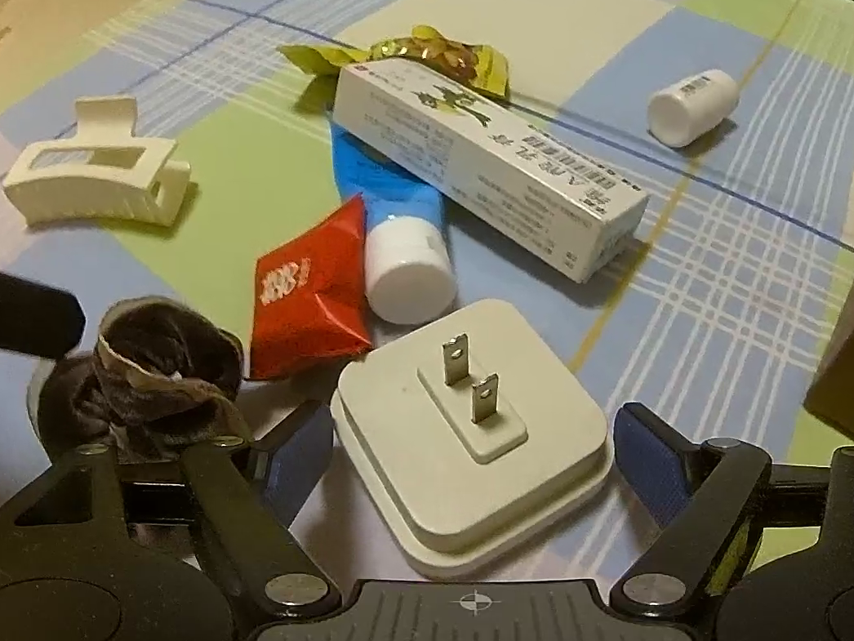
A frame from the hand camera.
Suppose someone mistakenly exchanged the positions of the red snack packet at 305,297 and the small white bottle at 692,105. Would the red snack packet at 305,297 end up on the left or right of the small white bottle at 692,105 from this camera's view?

right

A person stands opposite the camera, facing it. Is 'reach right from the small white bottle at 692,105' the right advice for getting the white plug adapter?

yes

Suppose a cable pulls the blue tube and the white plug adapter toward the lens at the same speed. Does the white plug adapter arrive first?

yes

